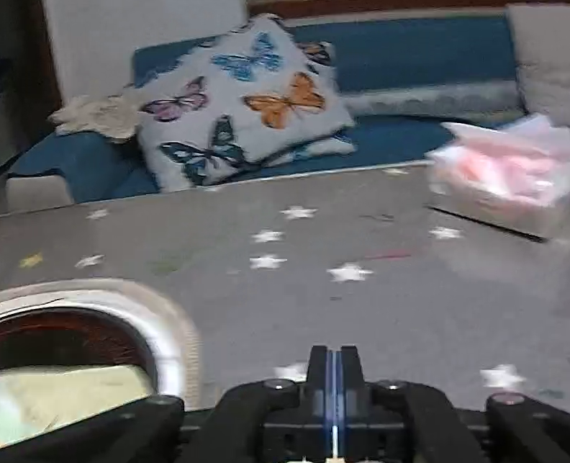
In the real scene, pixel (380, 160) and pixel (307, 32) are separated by 60.8 cm, point to point.
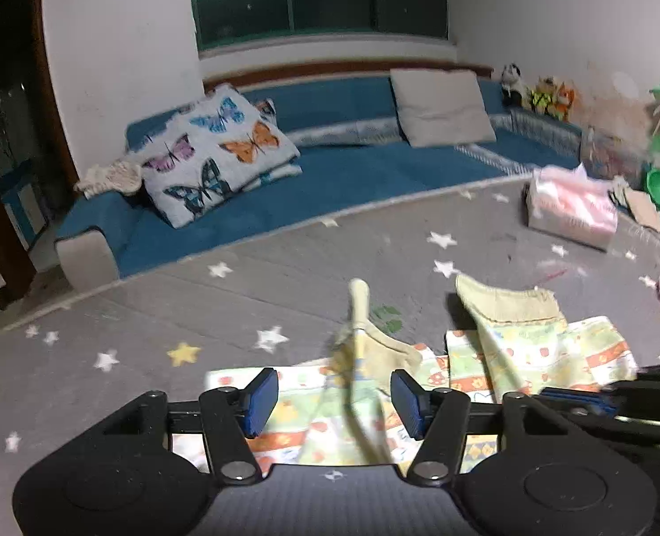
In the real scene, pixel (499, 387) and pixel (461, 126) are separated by 183.3 cm, point to point.
